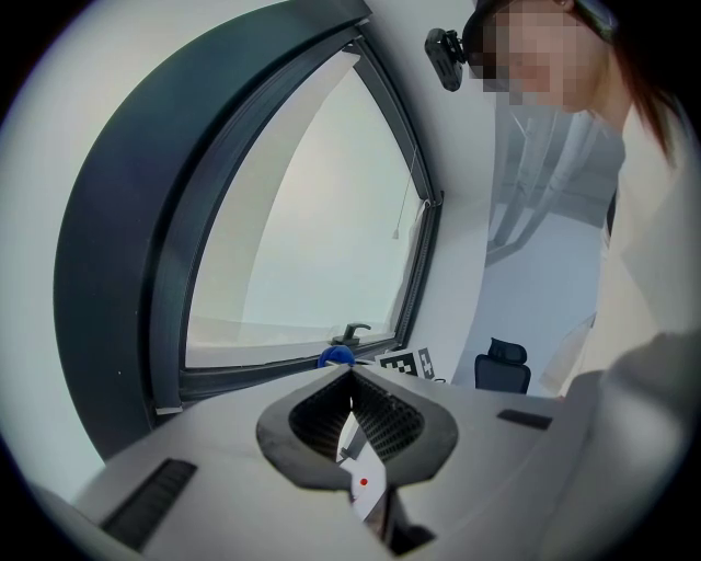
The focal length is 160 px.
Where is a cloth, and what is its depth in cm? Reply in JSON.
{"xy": [336, 356], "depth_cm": 31.0}
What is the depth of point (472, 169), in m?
0.56
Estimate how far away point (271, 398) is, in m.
0.07
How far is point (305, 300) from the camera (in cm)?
34.4
